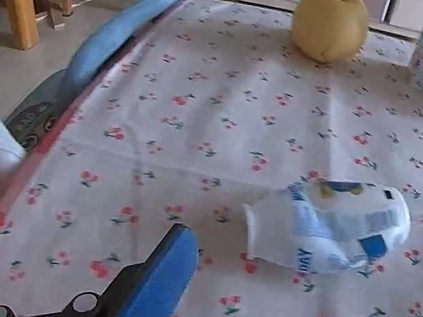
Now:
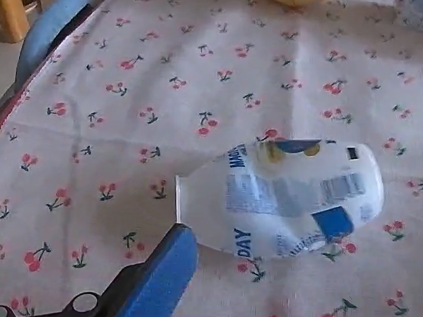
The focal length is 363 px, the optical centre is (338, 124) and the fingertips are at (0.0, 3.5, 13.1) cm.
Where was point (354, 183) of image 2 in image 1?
[391, 217]
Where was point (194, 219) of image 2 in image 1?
[264, 240]
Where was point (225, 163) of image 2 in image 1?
[287, 196]
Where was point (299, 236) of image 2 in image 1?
[347, 256]
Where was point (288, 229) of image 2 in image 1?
[338, 250]
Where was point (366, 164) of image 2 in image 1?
[399, 204]
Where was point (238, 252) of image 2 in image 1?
[299, 267]
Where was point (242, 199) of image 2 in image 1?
[305, 225]
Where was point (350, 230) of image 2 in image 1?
[383, 254]
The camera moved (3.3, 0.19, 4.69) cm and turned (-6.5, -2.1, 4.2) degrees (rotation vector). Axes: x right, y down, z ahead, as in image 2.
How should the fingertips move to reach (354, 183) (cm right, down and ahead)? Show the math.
In image 1: (391, 217)
Lens distortion: small
Without the rotation = (391, 217) rotated by (6.5, 2.1, -4.2) degrees = (408, 170)
Shift in x = 408 - 354 = 54 px
Pixels from centre = 408 - 338 = 70 px
Depth = (focal length * move right - pixels from centre * move ahead) / shift = (363 * 3.3 - 70 * 4.69) / 54 = (1197.9 - 328.3) / 54 = 869.6 / 54 = 16.1 cm
Right of the camera = (x - centre x) * depth / focal length = (354 - 338) * 16.1 / 363 = 0.7 cm
Down from the camera = (y - centre y) * depth / focal length = (183 - 124) * 16.1 / 363 = 2.6 cm
From the fingertips = (right, down, depth) - fingertips = (0.7, 2.6, 16.1) - (0.0, 3.5, 13.1) = (0.7, -0.9, 3.0) cm
Between the fingers? no
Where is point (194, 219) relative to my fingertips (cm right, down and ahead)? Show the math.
In image 1: (264, 240)
Lens distortion: too large to triangulate
Estimated depth ~ 14.3 cm
Right of the camera ~ -6.2 cm
Down from the camera ~ 4.1 cm
From the fingertips = (right, down, depth) - fingertips = (-6.2, 4.1, 14.3) - (0.0, 3.5, 13.1) = (-6.2, 0.6, 1.2) cm
Between the fingers? no
